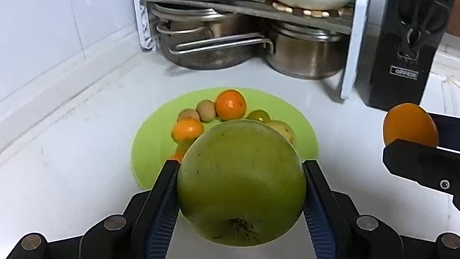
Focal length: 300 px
Query: Should the operator aim the camera further right or left to push the green plate at (153, 145) out of the frame sooner?
Result: Right
Query: To decrease the gap between the large green fruit at (242, 178) and the orange at (405, 121) by moving only the large green fruit at (242, 178), do I sweep it right or left in the image?
Result: Right
Query: If the image were flipped vertically, which would be further left, the orange at (405, 121) or the large green fruit at (242, 178)?
Result: The large green fruit
Query: Of the statements the orange at (405, 121) is nearer or the large green fruit at (242, 178) is nearer, regarding closeness to the lens, which one holds?
Result: The large green fruit is nearer
Query: If the orange at (405, 121) were moved to exactly where the large green fruit at (242, 178) is, would it look smaller in the photo?
Result: No
Query: Suppose the image is mirrored across its horizontal midline. Is the green plate at (153, 145) then left or right of centre?
Result: Left
